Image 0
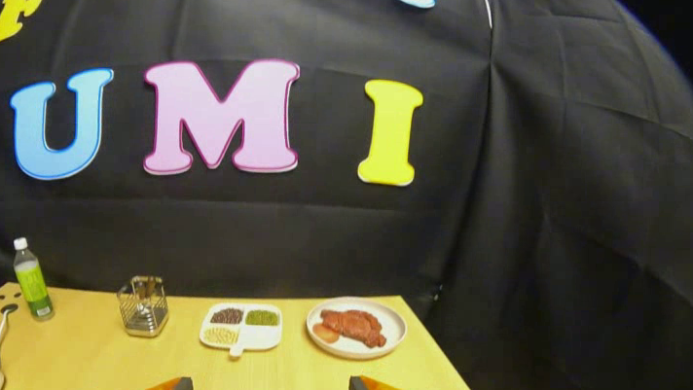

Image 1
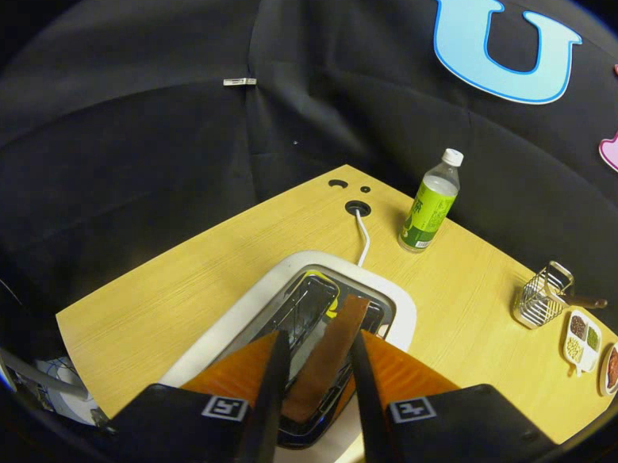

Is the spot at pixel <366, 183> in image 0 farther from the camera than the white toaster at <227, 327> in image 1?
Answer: Yes
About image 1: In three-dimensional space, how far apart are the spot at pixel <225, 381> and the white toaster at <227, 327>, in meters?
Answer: 0.08 m
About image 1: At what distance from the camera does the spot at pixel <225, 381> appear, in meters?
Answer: 0.08 m
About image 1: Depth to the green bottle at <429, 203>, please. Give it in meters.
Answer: 0.38 m
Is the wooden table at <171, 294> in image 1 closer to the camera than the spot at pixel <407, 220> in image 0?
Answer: Yes
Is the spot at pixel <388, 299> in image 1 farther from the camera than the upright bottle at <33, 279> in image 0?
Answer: No
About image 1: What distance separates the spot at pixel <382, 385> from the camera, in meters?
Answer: 0.08 m
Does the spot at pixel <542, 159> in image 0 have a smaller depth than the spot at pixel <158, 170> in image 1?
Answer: No
